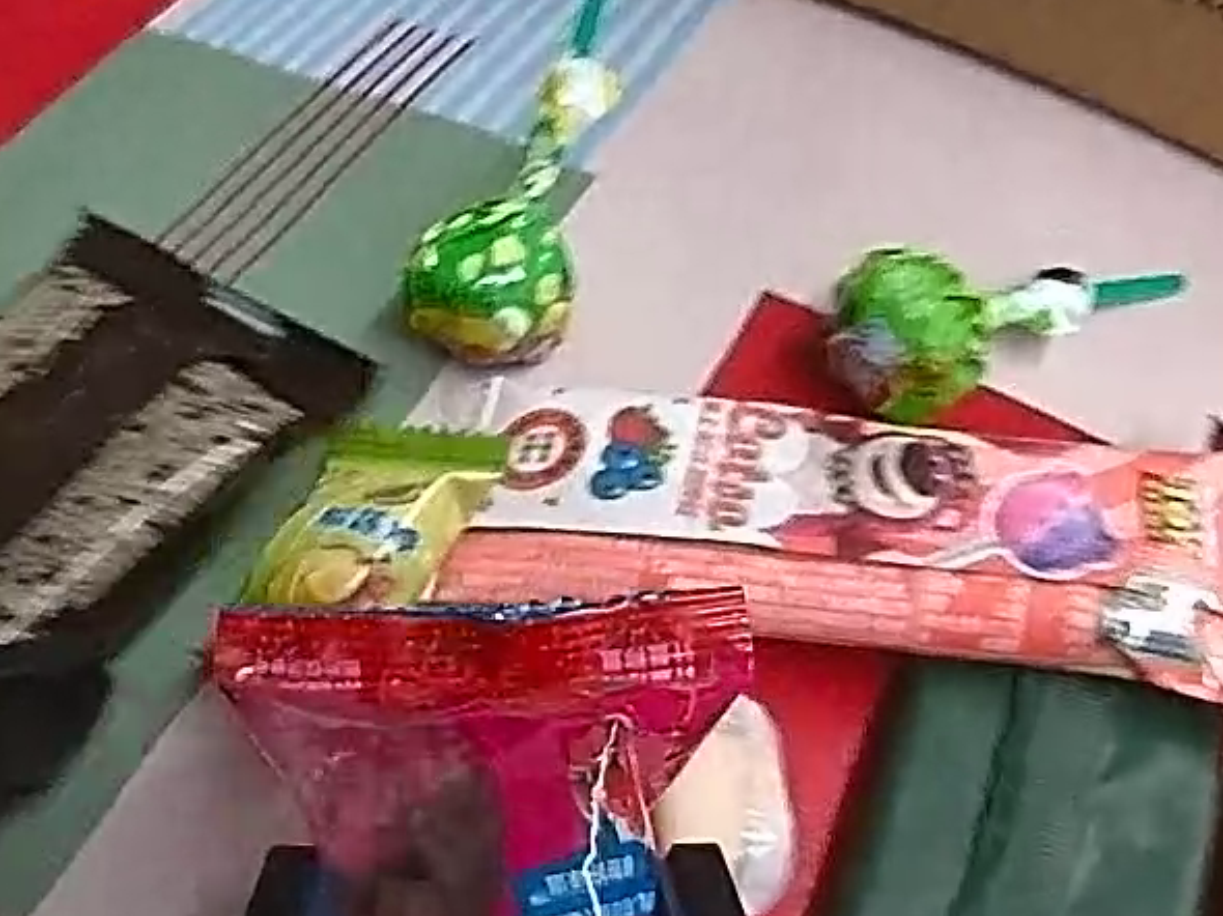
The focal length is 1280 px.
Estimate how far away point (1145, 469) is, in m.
0.154
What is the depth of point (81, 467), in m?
0.149
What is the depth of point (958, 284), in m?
0.173
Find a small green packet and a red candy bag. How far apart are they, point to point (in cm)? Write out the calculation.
Small green packet: at (386, 508), depth ≈ 16.5 cm
Red candy bag: at (477, 771), depth ≈ 11.8 cm
Difference across the image ≈ 2.8 cm
Depth difference = 16.5 − 11.8 = 4.7 cm
Distance = √(difference across the image² + depth difference²) = √(2.8² + 4.7²) = 5.5 cm
